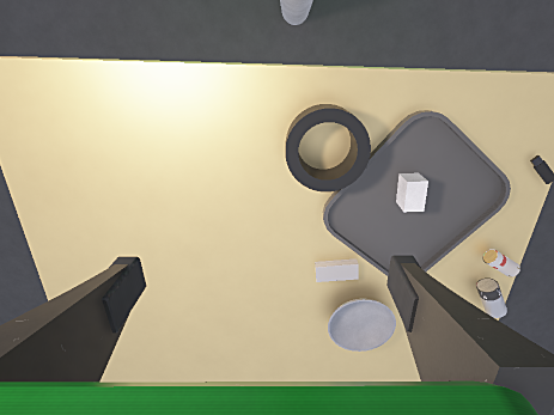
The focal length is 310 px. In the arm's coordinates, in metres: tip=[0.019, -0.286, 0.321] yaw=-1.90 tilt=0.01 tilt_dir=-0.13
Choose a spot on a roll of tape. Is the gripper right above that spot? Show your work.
Roll of tape: pixel (341, 170)
Going straight down, the gripper lands at: (283, 126)
Gap right in the picture ≈ 0.080 m
Gap up in the picture ≈ -0.056 m
Picture right, in the arm's axes = (cos(yaw), sin(yaw)) = (cos(-1.90), sin(-1.90)) = (-0.323, -0.946)
Picture up, in the arm's axes = (-sin(yaw), cos(yaw)) = (0.946, -0.323)
Move = gap right * picture right + gap up * picture up = 0.080 * (-0.323, -0.946) + (-0.056) * (0.946, -0.323) = (-0.079, -0.058) m
New position = tip + move = (0.019, -0.286) + (-0.079, -0.058) = (-0.060, -0.344) m
Length of the move = sqrt((-0.079)^2 + (-0.058)^2) = 0.098 m
Lined up (within 0.02 m)? 0.098 >= 0.02, so no
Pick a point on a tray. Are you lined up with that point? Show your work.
Tray: pixel (450, 195)
Going straight down, the gripper lands at: (283, 126)
Gap right in the picture ≈ 0.251 m
Gap up in the picture ≈ -0.106 m
Picture right, in the arm's axes = (cos(yaw), sin(yaw)) = (cos(-1.90), sin(-1.90)) = (-0.323, -0.946)
Picture up, in the arm's axes = (-sin(yaw), cos(yaw)) = (0.946, -0.323)
Move = gap right * picture right + gap up * picture up = 0.251 * (-0.323, -0.946) + (-0.106) * (0.946, -0.323) = (-0.181, -0.203) m
New position = tip + move = (0.019, -0.286) + (-0.181, -0.203) = (-0.162, -0.489) m
Length of the move = sqrt((-0.181)^2 + (-0.203)^2) = 0.272 m
Lined up (within 0.02 m)? 0.272 >= 0.02, so no
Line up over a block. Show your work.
Block: pixel (412, 191)
Going straight down, the gripper lands at: (283, 126)
Gap right in the picture ≈ 0.177 m
Gap up in the picture ≈ -0.084 m
Picture right, in the arm's axes = (cos(yaw), sin(yaw)) = (cos(-1.90), sin(-1.90)) = (-0.323, -0.946)
Picture up, in the arm's axes = (-sin(yaw), cos(yaw)) = (0.946, -0.323)
Move = gap right * picture right + gap up * picture up = 0.177 * (-0.323, -0.946) + (-0.084) * (0.946, -0.323) = (-0.137, -0.140) m
New position = tip + move = (0.019, -0.286) + (-0.137, -0.140) = (-0.118, -0.426) m
Length of the move = sqrt((-0.137)^2 + (-0.140)^2) = 0.196 m
Lined up before moving (within 0.02 m)? 0.196 >= 0.02, so no
